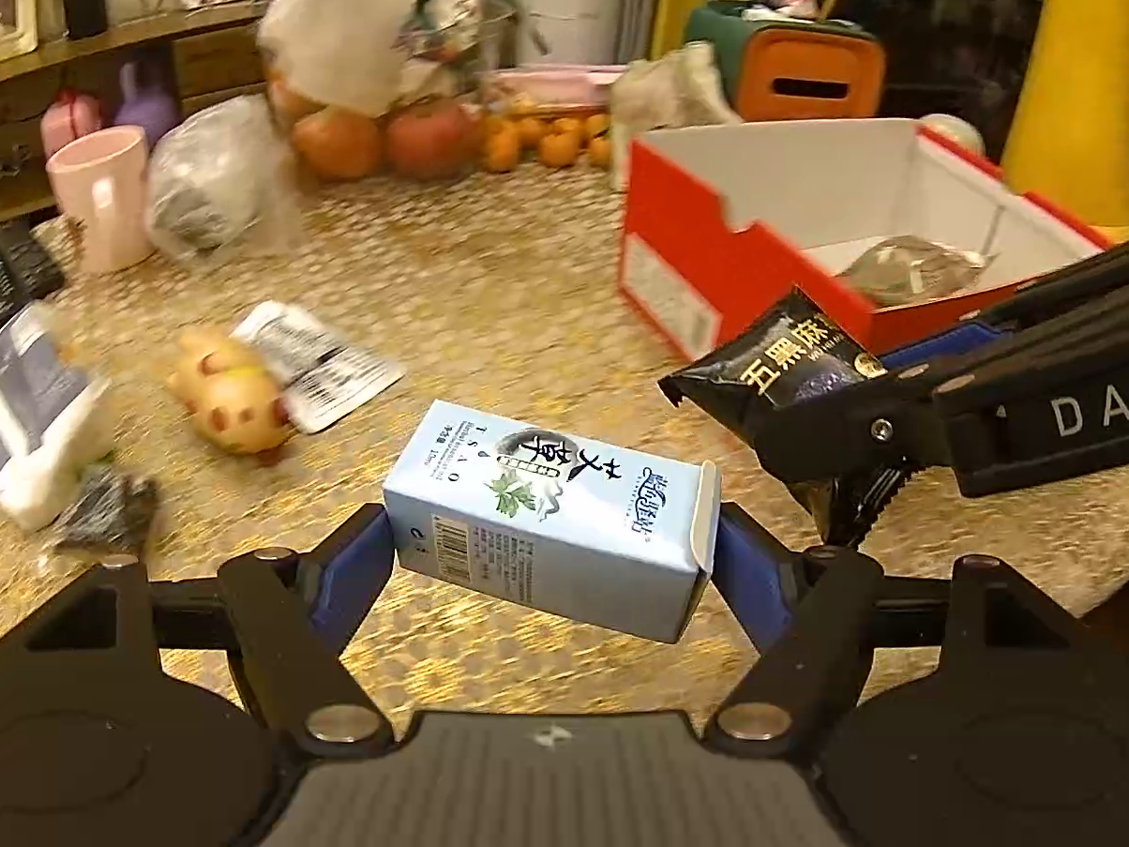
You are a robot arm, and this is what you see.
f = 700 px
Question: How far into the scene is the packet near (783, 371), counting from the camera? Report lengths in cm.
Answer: roughly 17.2cm

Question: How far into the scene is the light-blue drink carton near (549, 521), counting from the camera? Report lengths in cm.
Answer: roughly 13.1cm

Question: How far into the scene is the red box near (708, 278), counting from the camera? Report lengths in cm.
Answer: roughly 37.2cm

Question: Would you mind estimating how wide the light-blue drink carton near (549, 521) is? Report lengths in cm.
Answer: roughly 3.8cm

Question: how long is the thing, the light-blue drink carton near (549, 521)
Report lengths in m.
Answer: roughly 0.066m

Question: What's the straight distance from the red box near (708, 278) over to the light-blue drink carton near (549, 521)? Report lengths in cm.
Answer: roughly 26.6cm

